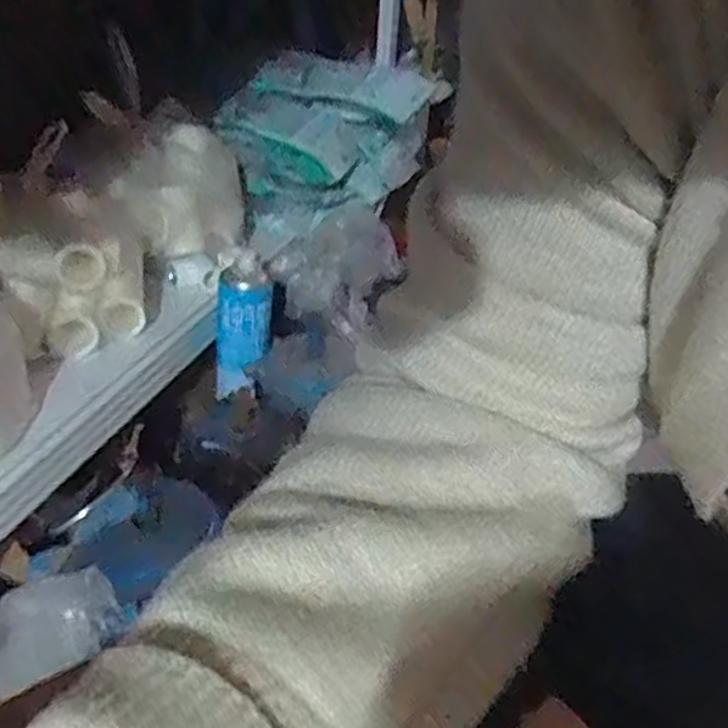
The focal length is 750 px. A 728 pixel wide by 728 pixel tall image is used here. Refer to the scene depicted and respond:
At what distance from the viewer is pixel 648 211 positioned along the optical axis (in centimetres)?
22.2

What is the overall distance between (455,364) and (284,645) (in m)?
0.12

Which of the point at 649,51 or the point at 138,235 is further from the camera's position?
the point at 138,235

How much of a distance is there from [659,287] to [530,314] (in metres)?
0.04

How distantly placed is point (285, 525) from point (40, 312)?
67.4 cm

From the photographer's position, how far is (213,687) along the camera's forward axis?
15.7 cm

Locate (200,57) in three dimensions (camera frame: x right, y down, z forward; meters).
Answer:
(-0.294, -0.550, 1.342)

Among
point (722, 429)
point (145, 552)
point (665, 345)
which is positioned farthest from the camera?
point (145, 552)

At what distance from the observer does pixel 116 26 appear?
953 mm

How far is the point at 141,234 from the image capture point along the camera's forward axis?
945mm

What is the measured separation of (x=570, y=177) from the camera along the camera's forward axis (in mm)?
221

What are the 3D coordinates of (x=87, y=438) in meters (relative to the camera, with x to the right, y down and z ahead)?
(-0.277, 0.075, 0.748)

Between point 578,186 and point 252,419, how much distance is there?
66.2cm

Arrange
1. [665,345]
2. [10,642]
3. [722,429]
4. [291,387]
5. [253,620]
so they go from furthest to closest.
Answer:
[291,387] → [10,642] → [665,345] → [722,429] → [253,620]

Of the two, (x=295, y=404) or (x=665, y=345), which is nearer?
(x=665, y=345)

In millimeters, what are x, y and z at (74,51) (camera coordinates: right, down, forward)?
(-338, -365, 873)

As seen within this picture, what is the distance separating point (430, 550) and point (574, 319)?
0.09 metres

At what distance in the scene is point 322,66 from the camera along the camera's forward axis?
1.23 meters

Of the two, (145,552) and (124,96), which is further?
(124,96)

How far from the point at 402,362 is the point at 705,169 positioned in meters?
0.12

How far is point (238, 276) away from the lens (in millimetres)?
927

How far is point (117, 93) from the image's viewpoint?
3.361ft

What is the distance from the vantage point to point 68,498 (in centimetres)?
77.2
